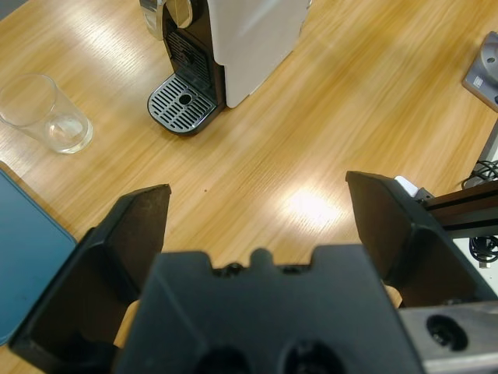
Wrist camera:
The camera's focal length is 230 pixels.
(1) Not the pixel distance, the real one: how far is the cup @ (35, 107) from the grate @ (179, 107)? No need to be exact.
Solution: approx 7 in
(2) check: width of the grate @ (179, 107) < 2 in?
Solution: no
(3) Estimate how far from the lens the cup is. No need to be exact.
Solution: Maybe 12 in.
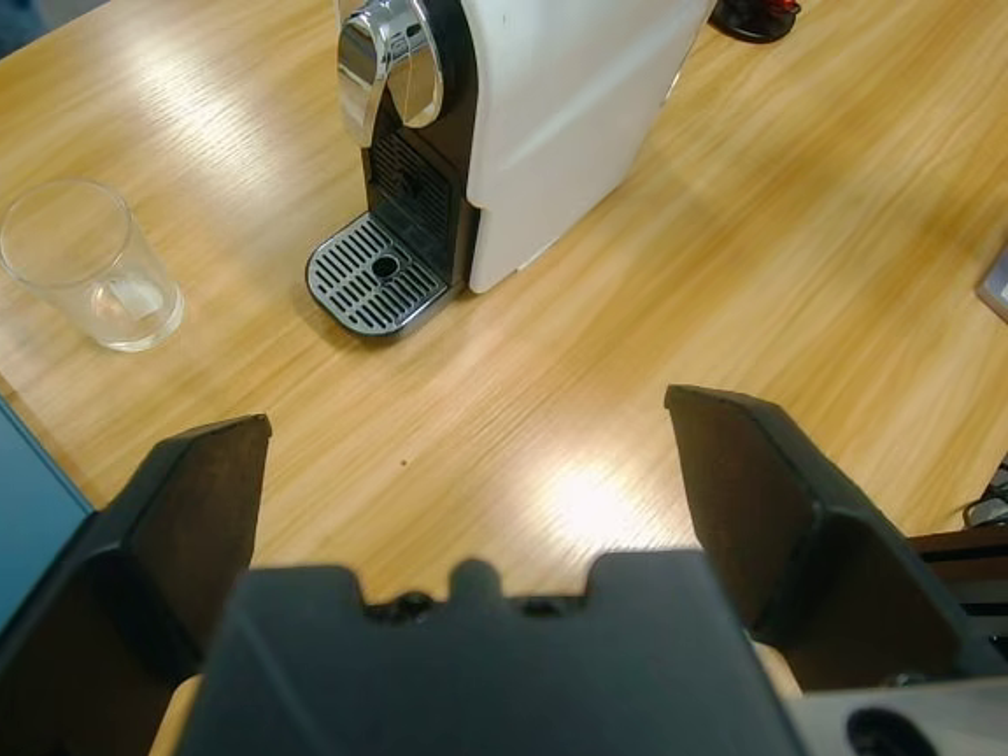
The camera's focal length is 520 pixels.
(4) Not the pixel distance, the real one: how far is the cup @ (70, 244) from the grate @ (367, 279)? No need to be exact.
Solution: approx 7 in
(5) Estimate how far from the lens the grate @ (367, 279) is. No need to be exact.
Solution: Maybe 14 in.
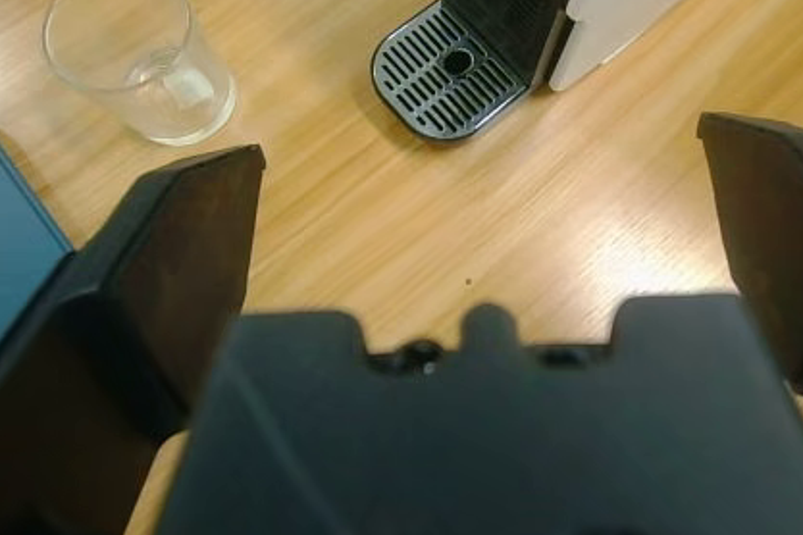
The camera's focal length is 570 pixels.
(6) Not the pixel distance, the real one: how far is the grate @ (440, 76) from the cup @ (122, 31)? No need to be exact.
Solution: approx 7 in
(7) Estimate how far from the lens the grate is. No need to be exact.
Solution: Maybe 14 in.
